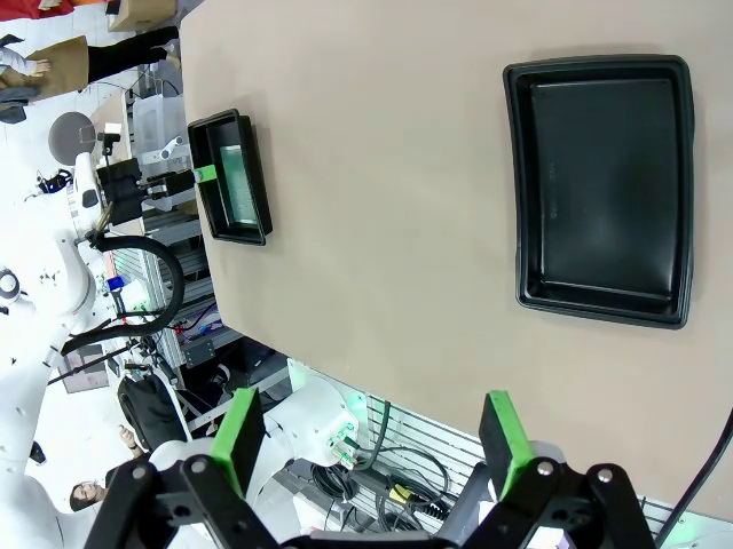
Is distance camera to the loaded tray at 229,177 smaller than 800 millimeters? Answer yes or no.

Yes

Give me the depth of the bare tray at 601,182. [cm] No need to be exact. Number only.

27

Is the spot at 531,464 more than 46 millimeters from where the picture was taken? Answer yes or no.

Yes

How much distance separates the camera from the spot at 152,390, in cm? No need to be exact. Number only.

165

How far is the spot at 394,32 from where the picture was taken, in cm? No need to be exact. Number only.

34

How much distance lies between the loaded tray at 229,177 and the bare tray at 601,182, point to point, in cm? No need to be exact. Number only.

52

